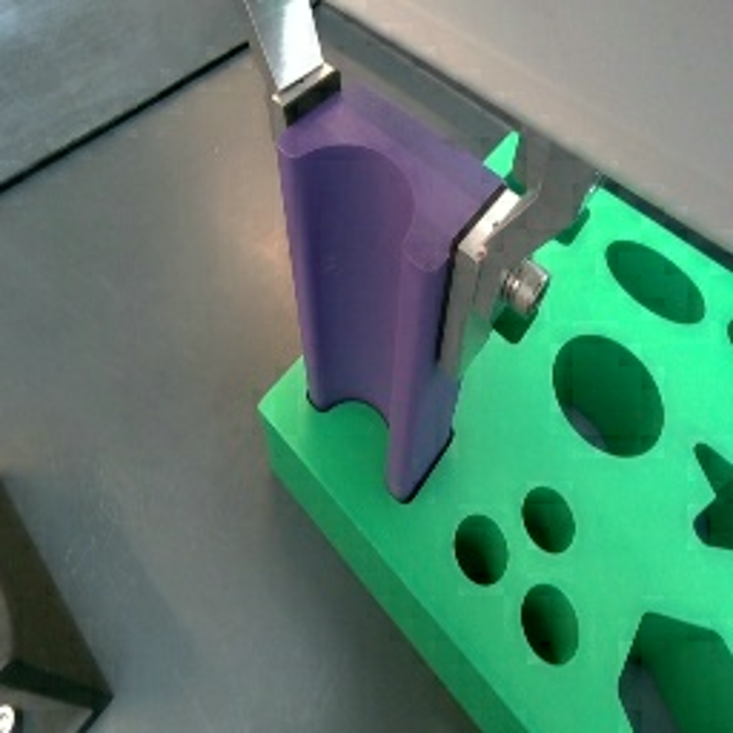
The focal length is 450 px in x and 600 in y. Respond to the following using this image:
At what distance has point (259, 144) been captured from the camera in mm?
363

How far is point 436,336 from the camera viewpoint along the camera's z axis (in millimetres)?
123

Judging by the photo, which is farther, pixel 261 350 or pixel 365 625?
pixel 261 350

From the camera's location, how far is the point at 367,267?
148 mm

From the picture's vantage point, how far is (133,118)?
37.3 cm

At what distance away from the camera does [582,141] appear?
68mm

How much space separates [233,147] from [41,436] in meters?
0.213

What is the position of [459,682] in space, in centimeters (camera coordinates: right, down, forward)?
(4.0, 9.5, 17.7)

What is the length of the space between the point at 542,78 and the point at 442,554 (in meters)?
0.137

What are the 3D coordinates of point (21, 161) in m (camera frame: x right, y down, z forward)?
(-0.253, -0.115, 0.332)

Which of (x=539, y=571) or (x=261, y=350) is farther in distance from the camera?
(x=261, y=350)

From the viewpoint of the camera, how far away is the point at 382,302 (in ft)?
0.504

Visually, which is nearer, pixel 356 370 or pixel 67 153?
pixel 356 370

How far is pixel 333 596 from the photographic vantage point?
0.212 metres

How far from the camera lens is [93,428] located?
24.7 centimetres

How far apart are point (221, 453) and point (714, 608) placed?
22.5cm

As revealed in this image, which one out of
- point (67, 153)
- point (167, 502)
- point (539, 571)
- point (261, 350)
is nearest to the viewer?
point (539, 571)

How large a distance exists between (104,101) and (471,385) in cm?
34.5

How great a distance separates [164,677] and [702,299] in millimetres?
304

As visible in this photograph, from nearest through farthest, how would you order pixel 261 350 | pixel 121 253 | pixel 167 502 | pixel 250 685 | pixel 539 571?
pixel 539 571
pixel 250 685
pixel 167 502
pixel 261 350
pixel 121 253

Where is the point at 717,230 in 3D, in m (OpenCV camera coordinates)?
(0.050, -0.014, 0.062)

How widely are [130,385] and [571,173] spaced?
0.817 ft

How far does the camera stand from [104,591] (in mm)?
210
